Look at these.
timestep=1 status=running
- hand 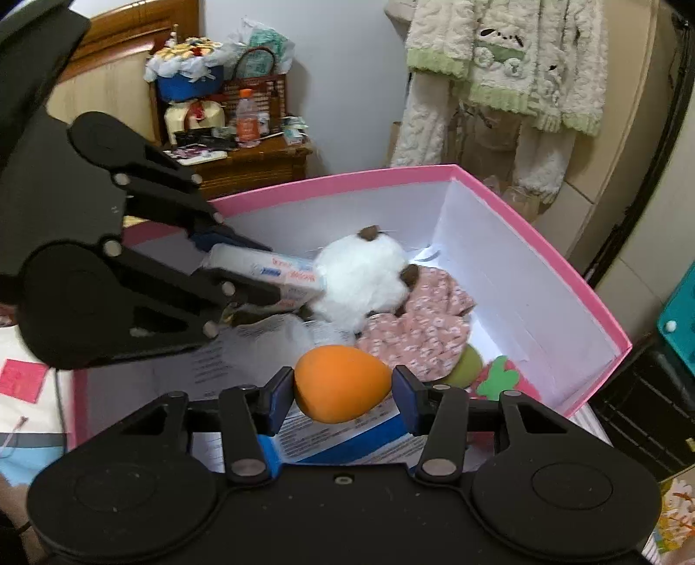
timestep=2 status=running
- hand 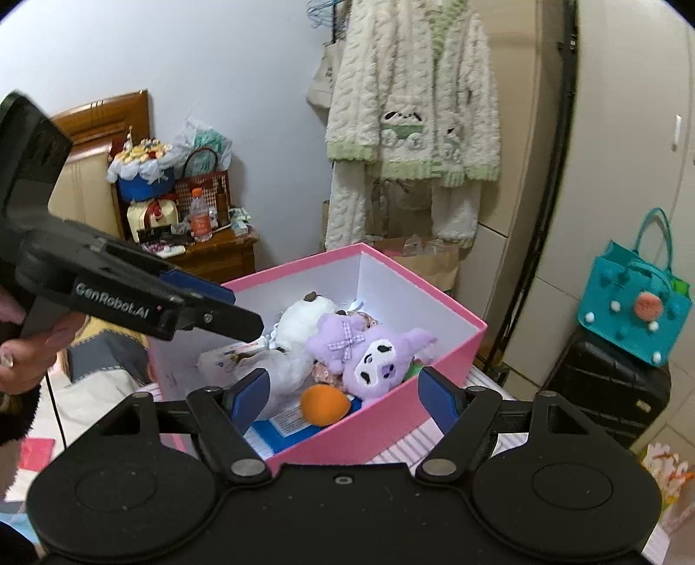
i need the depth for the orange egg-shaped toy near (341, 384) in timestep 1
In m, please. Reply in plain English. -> Looks like 0.134m.
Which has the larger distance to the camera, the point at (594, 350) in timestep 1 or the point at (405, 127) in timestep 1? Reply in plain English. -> My answer is the point at (405, 127) in timestep 1.
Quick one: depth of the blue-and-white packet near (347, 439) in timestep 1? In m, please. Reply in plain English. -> Depth: 0.191m.
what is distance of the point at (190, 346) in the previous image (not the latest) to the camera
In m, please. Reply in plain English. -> About 0.125m.
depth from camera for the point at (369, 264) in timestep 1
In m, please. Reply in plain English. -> Estimated at 0.222m.
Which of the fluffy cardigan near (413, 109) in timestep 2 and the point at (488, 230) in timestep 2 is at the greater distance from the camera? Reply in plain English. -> the point at (488, 230) in timestep 2
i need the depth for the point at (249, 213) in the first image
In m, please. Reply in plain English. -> About 0.211m from the camera.
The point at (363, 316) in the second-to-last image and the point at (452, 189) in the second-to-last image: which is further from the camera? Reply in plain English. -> That's the point at (452, 189) in the second-to-last image.
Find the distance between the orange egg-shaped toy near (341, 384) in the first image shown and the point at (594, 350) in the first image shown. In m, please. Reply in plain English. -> That's roughly 0.169m.
